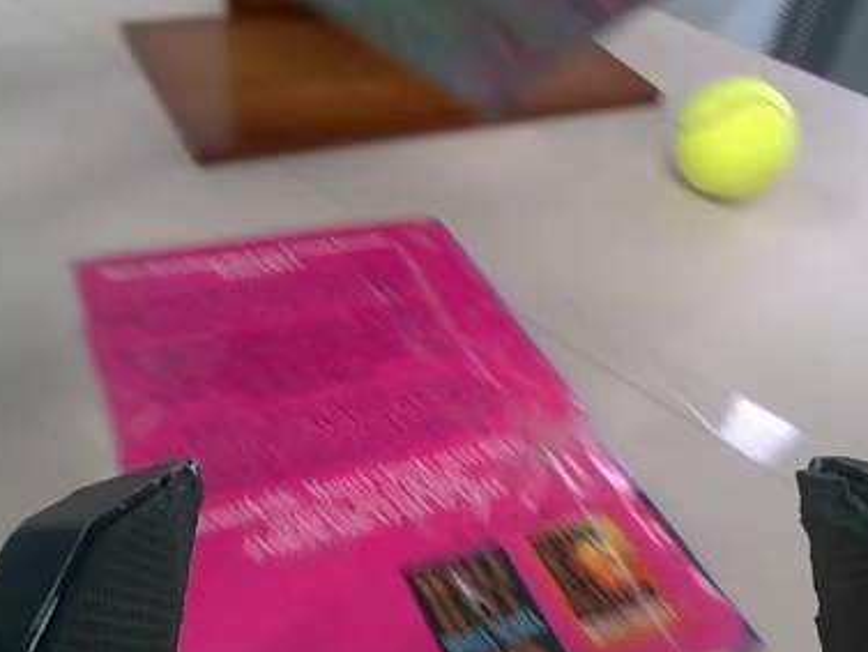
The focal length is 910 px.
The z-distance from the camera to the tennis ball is 44 cm.
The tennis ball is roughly 6 cm across.
